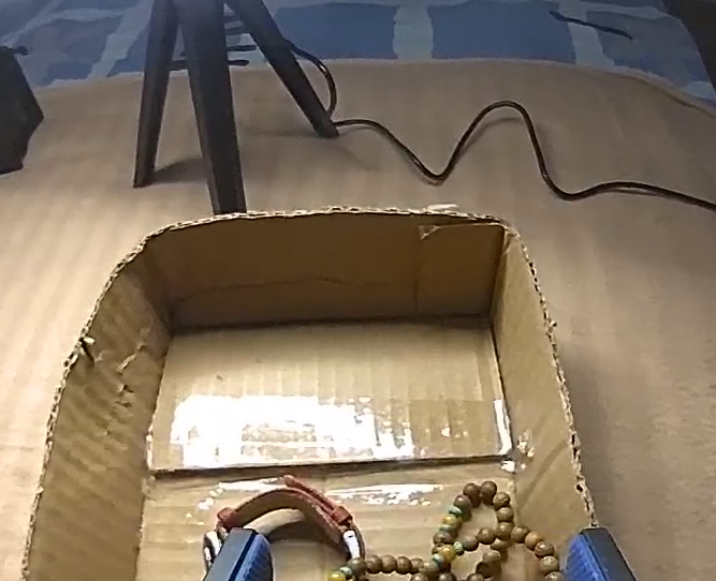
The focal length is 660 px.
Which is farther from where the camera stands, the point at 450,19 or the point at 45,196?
the point at 450,19

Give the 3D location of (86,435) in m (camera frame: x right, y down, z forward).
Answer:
(-0.104, 0.052, 0.232)

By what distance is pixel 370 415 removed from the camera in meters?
0.274

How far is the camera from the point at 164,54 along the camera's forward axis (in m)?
0.338

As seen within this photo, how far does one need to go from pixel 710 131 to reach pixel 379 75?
247 mm

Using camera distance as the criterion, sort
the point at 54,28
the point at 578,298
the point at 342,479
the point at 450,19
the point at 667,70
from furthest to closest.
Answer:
the point at 54,28 → the point at 450,19 → the point at 667,70 → the point at 578,298 → the point at 342,479

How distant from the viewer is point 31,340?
329 mm

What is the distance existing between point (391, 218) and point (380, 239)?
1.2cm

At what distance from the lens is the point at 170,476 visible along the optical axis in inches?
10.34

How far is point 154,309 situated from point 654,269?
0.256 meters

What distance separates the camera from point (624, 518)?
0.238 m

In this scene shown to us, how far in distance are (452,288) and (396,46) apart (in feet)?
1.024

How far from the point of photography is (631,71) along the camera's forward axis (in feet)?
1.602

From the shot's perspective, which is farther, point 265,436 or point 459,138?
point 459,138

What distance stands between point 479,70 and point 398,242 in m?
0.251

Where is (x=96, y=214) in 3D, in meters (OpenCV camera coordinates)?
(-0.166, -0.051, 0.395)

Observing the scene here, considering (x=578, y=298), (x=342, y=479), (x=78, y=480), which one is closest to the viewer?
(x=78, y=480)

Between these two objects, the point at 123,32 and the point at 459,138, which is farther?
the point at 123,32

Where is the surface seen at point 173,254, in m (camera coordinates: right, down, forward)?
(-0.081, -0.017, 0.284)

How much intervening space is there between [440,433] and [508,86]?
293 millimetres

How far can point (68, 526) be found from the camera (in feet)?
0.676

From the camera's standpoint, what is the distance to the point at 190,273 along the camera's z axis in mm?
293

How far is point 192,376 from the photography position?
0.294 metres
